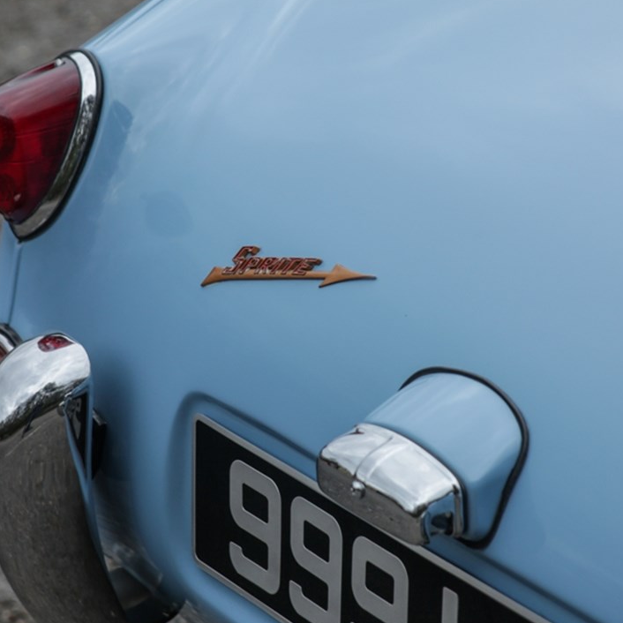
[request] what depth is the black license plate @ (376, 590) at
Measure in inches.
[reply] Along the camera's viewing axis, the black license plate @ (376, 590) is 44.5 in out.
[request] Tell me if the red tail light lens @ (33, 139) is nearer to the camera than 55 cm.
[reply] no
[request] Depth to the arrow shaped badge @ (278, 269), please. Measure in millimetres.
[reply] From the viewpoint of this photo, the arrow shaped badge @ (278, 269) is 1177 mm away.
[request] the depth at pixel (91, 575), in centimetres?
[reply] The range from the camera to pixel (91, 575) is 130.9 cm.
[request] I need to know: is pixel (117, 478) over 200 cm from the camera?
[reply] no
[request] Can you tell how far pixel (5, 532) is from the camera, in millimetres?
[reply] Looking through the camera, pixel (5, 532) is about 1321 mm away.
